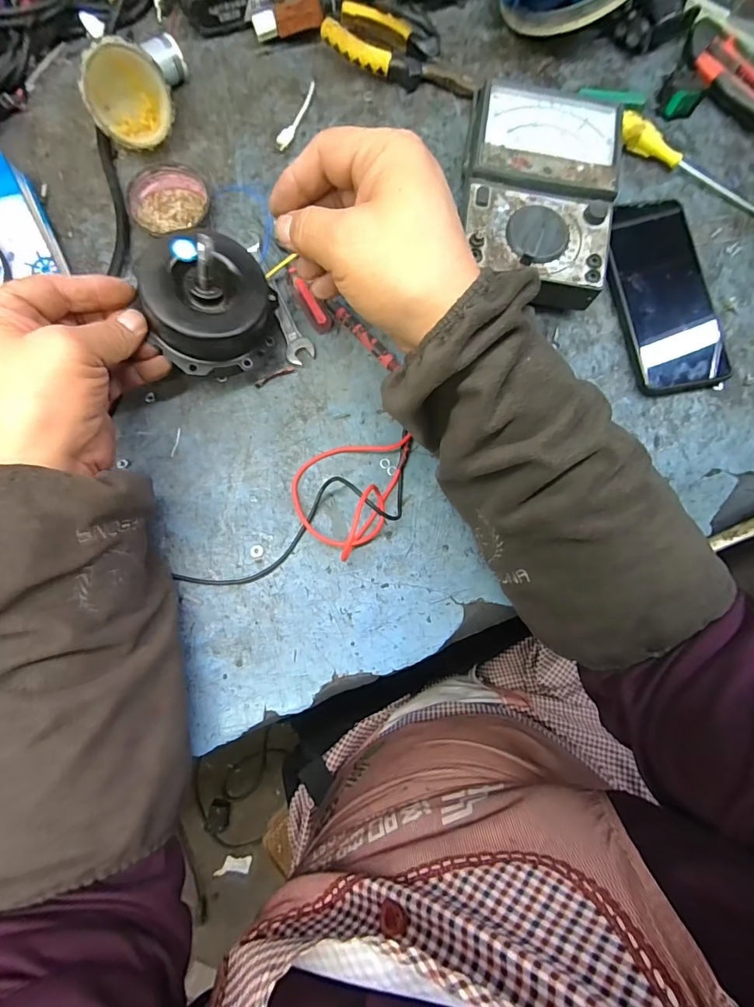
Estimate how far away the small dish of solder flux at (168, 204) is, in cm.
35.5
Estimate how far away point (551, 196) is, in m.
0.32
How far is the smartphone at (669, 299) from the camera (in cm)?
35.7
